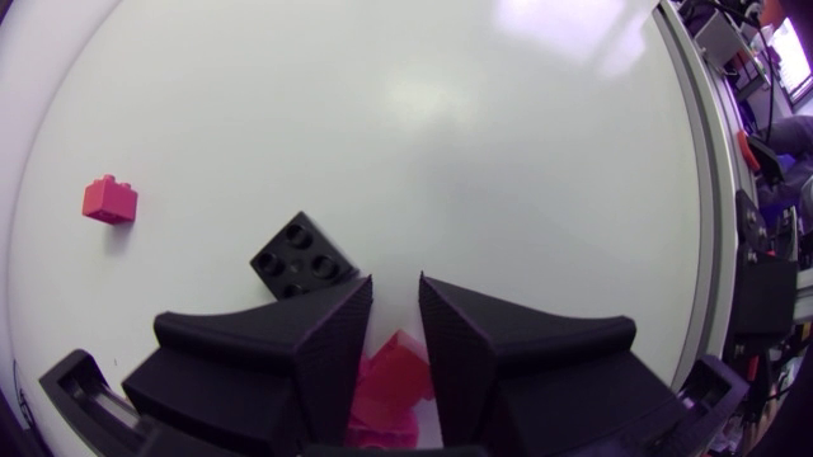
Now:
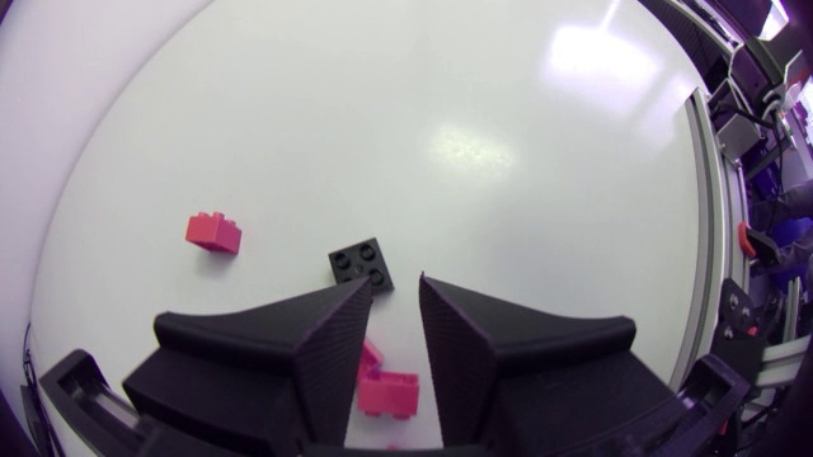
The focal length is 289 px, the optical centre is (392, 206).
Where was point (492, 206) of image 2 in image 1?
[420, 104]
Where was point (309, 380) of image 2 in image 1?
on the gripper
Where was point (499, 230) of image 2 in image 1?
[433, 132]
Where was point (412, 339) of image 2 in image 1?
hidden
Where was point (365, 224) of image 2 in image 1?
[255, 151]
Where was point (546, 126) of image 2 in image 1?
[486, 16]
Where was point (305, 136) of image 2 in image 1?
[199, 73]
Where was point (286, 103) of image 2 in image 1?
[185, 48]
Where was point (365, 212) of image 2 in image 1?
[255, 137]
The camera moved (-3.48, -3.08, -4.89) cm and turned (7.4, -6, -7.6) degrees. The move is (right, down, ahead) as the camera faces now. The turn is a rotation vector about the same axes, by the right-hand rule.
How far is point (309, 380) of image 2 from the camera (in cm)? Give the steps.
Same point in image 1: it moves with the camera, so can't triangulate
Depth by eye ≈ 5.0 cm
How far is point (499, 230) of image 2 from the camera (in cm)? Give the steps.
Same point in image 1: (433, 132)
Lens distortion: small
Without the rotation = (433, 132) rotated by (-7.4, 6, 7.6) degrees = (470, 177)
Shift in y = 177 - 230 = -53 px
Pixels from centre = 177 - 206 = -29 px
Depth = (focal length × move down - pixels from centre × move ahead) / shift = (289 × (-3.08) - (-29) × (-4.89)) / (-53) = (-890.12 - 141.81) / (-53) = -1031.93 / (-53) = 19.5 cm
